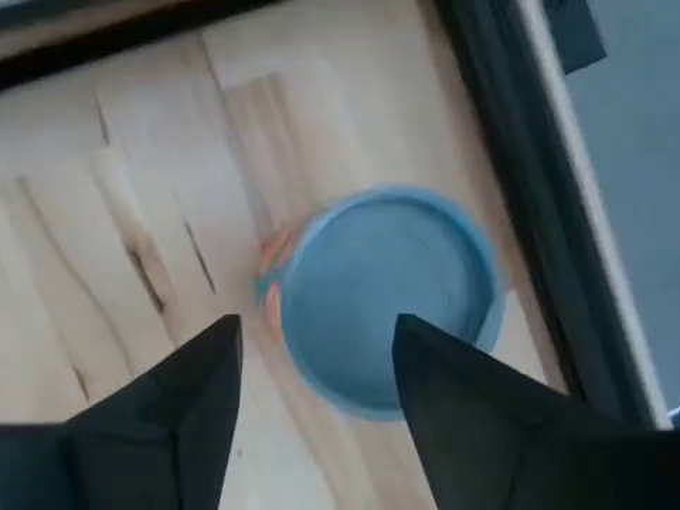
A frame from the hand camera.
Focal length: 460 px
In this picture, how far from the camera is the blue-topped can at [387, 299]? [centimeters] Reply in plain English.
=> The blue-topped can at [387, 299] lies at roughly 14.3 centimeters from the camera.
Is the blue-topped can at [387, 299] leftward or rightward of the gripper? Reply in plain English.
=> To grasp the blue-topped can at [387, 299], the jaws have to slide right.
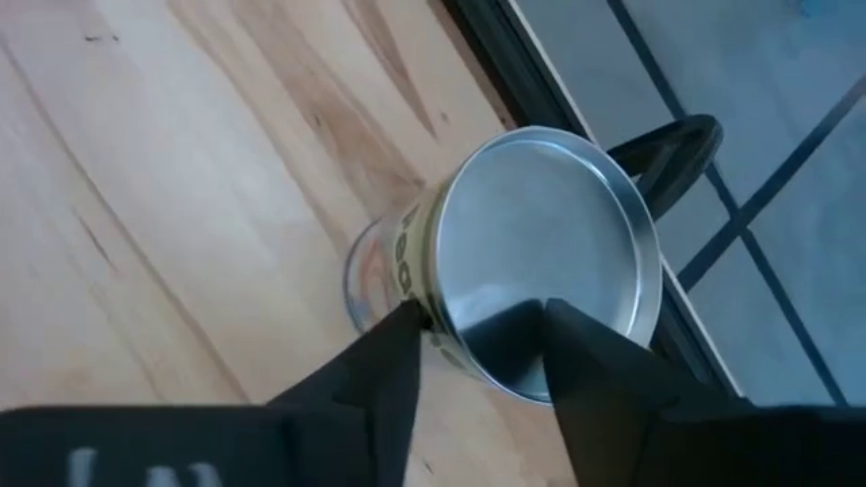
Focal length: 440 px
In this picture, how far from the camera is the silver-topped can at [543, 257]? [centimeters] Reply in plain English.
=> The silver-topped can at [543, 257] lies at roughly 11.9 centimeters from the camera.
Is the silver-topped can at [543, 257] leftward or rightward of the gripper? Reply in plain English.
=> To grasp the silver-topped can at [543, 257], the jaws have to slide right.
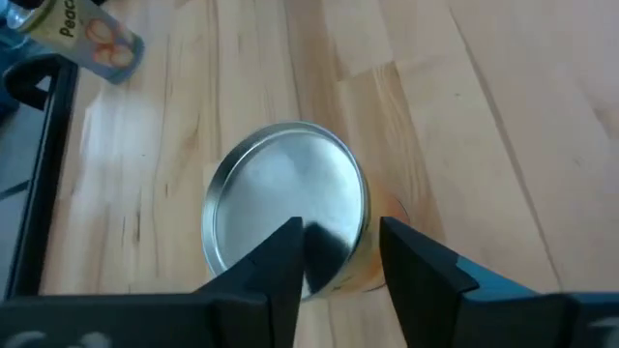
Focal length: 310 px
In this picture, how far from the camera is the Corn can at [285, 197]? [centimeters] Reply in plain English.
=> The Corn can at [285, 197] lies at roughly 10.5 centimeters from the camera.
Is the Corn can at [285, 197] leftward or rightward of the gripper? Reply in plain English.
=> To grasp the Corn can at [285, 197], the jaws have to slide left.
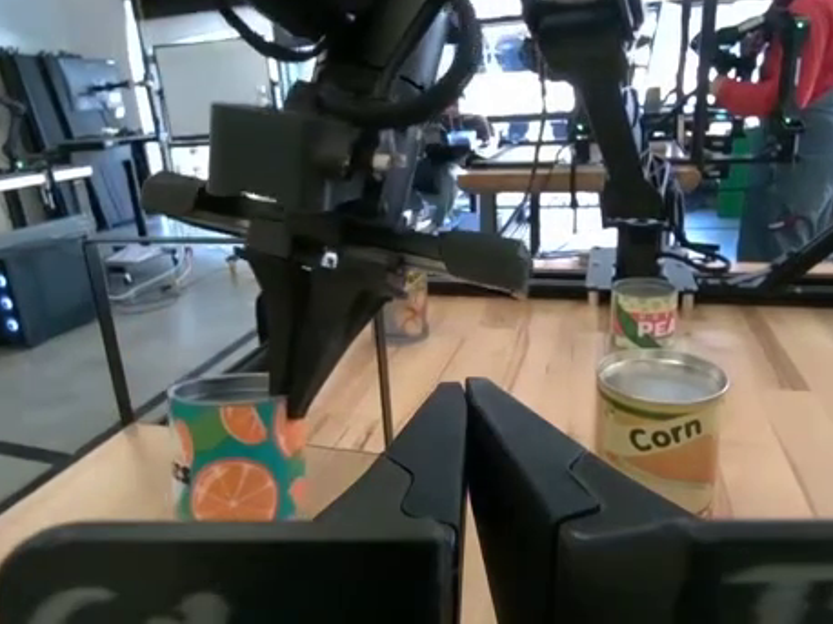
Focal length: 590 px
In this picture, how far from the camera is the corn can at [662, 422]? [centimeters] Reply in plain English.
=> The corn can at [662, 422] lies at roughly 29.8 centimeters from the camera.
Is the corn can at [662, 422] leftward or rightward of the gripper? Reply in plain English.
=> To grasp the corn can at [662, 422], the jaws have to slide right.
